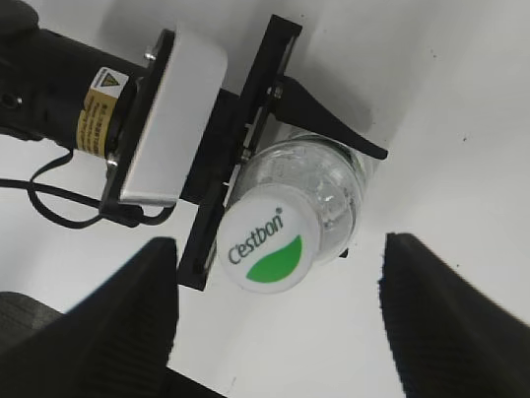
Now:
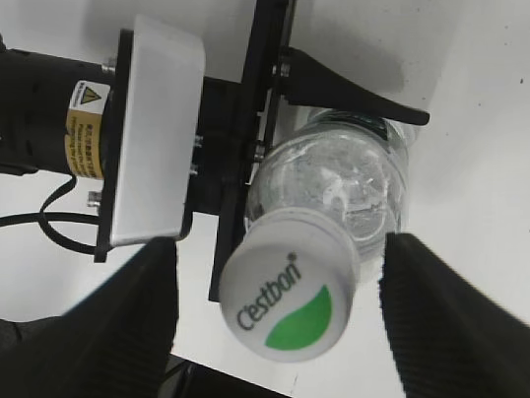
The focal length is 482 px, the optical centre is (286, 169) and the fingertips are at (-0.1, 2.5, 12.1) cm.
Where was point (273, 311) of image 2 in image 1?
[257, 251]
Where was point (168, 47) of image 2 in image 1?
[202, 52]
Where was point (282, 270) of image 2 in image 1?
[270, 219]
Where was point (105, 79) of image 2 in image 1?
[125, 69]
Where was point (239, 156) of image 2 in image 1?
[230, 154]
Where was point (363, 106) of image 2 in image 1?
[337, 135]
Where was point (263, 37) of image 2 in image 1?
[265, 65]
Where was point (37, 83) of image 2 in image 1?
[66, 61]
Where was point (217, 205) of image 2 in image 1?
[201, 194]
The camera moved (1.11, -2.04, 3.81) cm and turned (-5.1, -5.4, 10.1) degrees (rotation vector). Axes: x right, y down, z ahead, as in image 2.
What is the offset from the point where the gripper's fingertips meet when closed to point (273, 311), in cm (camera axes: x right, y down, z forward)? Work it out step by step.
Match in image 1: (257, 251)
Lens distortion: small
Without the rotation = (257, 251) rotated by (5.1, 5.4, -10.1) degrees = (313, 207)
Parallax in y = 207 − 311 = -104 px
Pixels from centre = 207 − 169 = 38 px
Depth = (focal length × move down − pixels from centre × move ahead) ÷ parallax = (482 × (-2.04) − 38 × 3.81) ÷ (-104) = (-983.28 − 144.78) ÷ (-104) = -1128.06 ÷ (-104) = 10.8 cm
Right of the camera = (x − centre x) × depth ÷ focal length = (273 − 286) × 10.8 ÷ 482 = -0.3 cm
Down from the camera = (y − centre y) × depth ÷ focal length = (311 − 169) × 10.8 ÷ 482 = 3.2 cm
From the fingertips = (right, down, depth) − fingertips = (-0.3, 3.2, 10.8) − (-0.1, 2.5, 12.1) = (-0.2, 0.7, -1.3) cm
If I closed now, would that point be between the fingertips? yes
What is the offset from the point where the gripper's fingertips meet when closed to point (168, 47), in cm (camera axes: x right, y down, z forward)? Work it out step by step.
Match in image 1: (202, 52)
Lens distortion: small
Without the rotation = (202, 52) rotated by (5.1, 5.4, -10.1) degrees = (223, 21)
Parallax in x = 223 − 168 = 55 px
Pixels from centre = 223 − 286 = -63 px
Depth = (focal length × move right − pixels from centre × move ahead) ÷ parallax = (482 × 1.11 − (-63) × 3.81) ÷ 55 = (535.02 − (-240.03)) ÷ 55 = 775.05 ÷ 55 = 14.1 cm
Right of the camera = (x − centre x) × depth ÷ focal length = (168 − 286) × 14.1 ÷ 482 = -3.5 cm
Down from the camera = (y − centre y) × depth ÷ focal length = (47 − 169) × 14.1 ÷ 482 = -3.6 cm
From the fingertips = (right, down, depth) − fingertips = (-3.5, -3.6, 14.1) − (-0.1, 2.5, 12.1) = (-3.4, -6.1, 2.0) cm
If I closed now, would that point be between the fingertips? no
